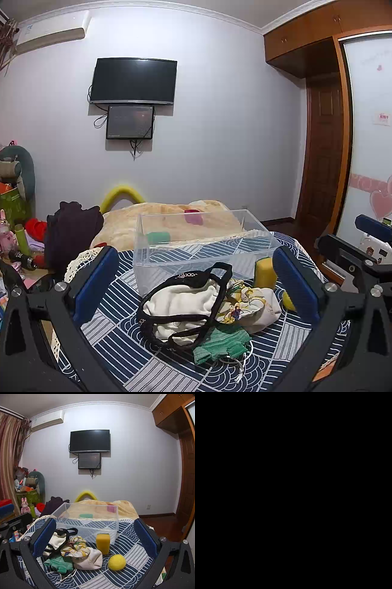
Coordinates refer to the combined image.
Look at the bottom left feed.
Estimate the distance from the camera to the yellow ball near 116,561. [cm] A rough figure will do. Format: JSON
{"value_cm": 18}

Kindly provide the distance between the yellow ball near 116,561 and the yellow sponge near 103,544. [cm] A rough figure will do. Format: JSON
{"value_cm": 7}

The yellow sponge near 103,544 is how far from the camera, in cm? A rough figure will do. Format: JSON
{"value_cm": 23}

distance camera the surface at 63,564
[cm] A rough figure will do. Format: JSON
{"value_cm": 18}

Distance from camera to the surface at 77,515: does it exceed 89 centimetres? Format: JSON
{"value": false}

